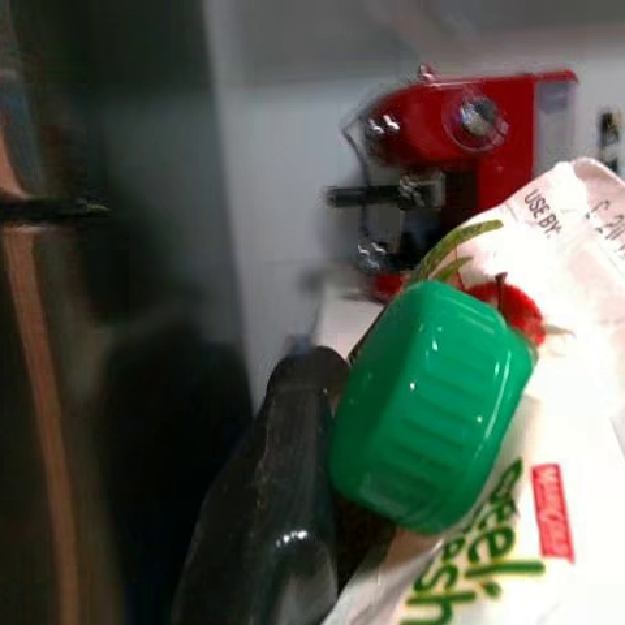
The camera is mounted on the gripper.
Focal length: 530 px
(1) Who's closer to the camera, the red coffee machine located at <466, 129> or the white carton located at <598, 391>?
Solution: white carton
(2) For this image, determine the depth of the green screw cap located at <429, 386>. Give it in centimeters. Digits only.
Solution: 6.1
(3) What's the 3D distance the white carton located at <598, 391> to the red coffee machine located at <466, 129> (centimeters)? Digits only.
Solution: 60.8
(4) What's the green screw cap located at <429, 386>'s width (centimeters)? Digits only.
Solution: 2.1
